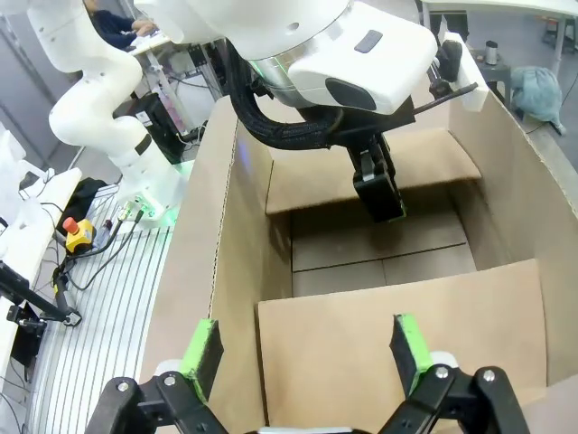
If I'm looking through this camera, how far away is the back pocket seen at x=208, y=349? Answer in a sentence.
I don't see the back pocket anywhere in the frame.

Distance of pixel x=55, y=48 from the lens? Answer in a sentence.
The camera is separated from pixel x=55, y=48 by 46.9 cm.

